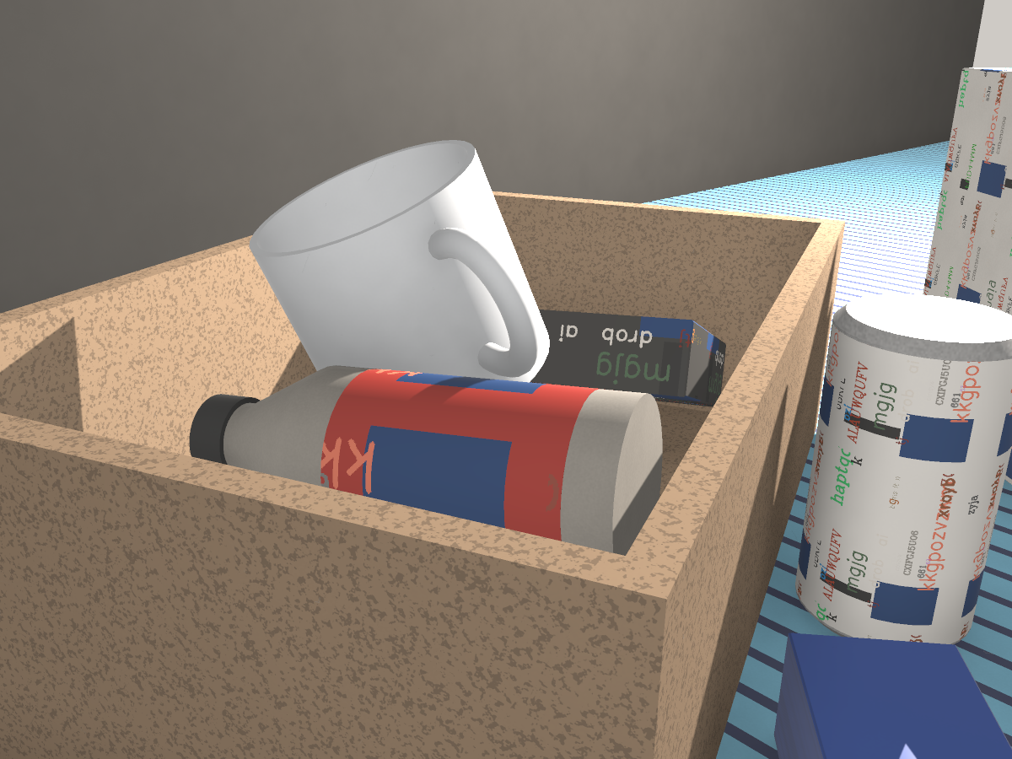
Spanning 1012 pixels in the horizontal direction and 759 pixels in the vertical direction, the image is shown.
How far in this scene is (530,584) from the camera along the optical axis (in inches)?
7.19

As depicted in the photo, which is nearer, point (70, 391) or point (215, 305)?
point (70, 391)

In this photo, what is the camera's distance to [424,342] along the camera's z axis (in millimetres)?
326

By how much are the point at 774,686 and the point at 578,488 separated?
0.427 ft

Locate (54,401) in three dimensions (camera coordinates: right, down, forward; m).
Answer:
(-0.167, 0.008, 0.344)

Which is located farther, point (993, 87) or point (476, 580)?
point (993, 87)

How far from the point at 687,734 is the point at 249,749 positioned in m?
0.109

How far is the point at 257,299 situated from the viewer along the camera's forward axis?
0.446m

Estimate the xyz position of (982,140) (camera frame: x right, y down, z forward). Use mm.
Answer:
(248, -125, 487)

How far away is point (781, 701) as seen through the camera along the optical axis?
0.297 meters

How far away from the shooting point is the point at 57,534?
237 mm

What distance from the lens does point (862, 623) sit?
0.344m

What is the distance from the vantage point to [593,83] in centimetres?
106.7

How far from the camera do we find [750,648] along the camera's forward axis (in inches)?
13.73

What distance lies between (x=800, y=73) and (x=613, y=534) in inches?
51.05

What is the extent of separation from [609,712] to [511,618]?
27 millimetres

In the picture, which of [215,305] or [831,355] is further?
[215,305]
